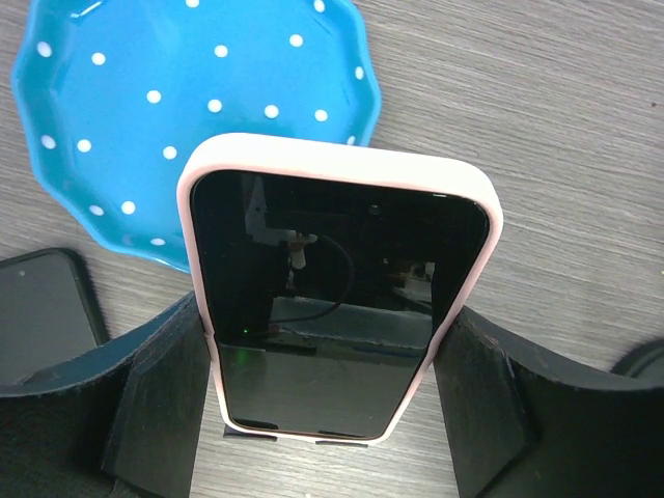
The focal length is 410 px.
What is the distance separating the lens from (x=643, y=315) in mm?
271

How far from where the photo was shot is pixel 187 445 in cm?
11.1

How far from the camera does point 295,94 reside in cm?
24.0

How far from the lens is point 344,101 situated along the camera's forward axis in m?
0.242

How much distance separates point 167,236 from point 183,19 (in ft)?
0.413

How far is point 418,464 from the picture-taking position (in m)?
0.258

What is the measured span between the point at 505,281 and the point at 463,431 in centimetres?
17.5

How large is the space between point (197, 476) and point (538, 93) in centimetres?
32.4

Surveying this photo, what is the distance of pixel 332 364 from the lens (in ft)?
0.442

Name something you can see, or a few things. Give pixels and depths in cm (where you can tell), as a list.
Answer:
- blue polka-dot dish [188,104]: 23.5 cm
- stand [238,435]
- dark phone [42,312]: 22.9 cm

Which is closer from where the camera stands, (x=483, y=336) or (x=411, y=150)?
(x=483, y=336)

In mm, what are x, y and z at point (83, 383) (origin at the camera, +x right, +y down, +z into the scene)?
(-40, 21, 65)

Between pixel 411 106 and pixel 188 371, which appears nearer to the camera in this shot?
pixel 188 371

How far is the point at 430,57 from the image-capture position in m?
0.257

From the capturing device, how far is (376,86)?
22.9 cm

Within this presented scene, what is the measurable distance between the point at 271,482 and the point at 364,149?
234 mm

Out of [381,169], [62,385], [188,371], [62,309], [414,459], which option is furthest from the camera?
[414,459]

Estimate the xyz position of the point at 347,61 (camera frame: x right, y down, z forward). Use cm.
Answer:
(0.8, -11.1, 23.8)
